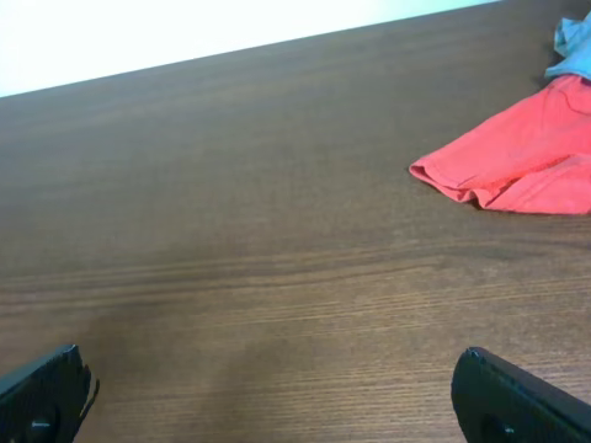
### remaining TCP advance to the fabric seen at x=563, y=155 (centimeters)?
22.7 centimeters

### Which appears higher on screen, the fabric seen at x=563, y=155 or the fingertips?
the fabric seen at x=563, y=155

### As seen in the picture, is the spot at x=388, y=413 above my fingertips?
no

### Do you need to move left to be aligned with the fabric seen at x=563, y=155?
no

